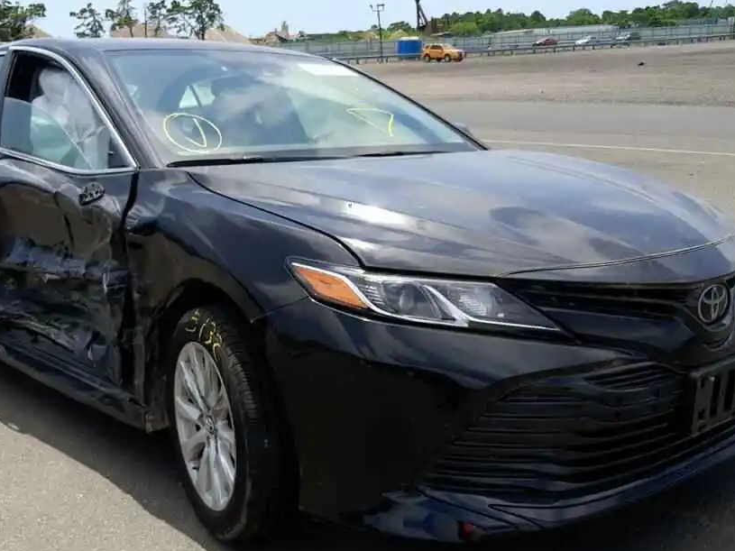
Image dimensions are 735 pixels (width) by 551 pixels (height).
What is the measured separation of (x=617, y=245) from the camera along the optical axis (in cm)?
322

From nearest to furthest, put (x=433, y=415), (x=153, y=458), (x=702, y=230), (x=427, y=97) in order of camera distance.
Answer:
(x=433, y=415) < (x=702, y=230) < (x=153, y=458) < (x=427, y=97)

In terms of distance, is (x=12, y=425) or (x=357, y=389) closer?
(x=357, y=389)

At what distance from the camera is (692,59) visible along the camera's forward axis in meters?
49.3

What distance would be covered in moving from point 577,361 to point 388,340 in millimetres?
508

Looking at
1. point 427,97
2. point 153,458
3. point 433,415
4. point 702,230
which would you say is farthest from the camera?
point 427,97

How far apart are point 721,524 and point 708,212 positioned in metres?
1.05

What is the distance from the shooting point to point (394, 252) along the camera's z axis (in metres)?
3.10

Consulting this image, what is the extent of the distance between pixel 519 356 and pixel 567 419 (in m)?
0.22

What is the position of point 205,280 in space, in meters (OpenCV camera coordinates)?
(-0.52, 0.01, 3.45)

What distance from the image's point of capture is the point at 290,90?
467 cm

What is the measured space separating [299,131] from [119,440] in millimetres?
1524

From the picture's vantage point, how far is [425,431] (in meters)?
2.95

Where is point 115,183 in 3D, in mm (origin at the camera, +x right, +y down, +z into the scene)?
(-922, -337, 3978)

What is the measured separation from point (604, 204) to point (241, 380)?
4.28 ft

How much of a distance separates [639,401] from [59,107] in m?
2.72

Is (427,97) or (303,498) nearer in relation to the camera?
(303,498)

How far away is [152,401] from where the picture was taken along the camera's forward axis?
384 centimetres

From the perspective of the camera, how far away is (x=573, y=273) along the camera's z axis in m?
3.03

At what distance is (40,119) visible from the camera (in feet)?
15.3

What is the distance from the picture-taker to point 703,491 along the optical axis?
3.84 metres

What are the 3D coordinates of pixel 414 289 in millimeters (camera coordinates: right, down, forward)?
(128, 40, 3016)
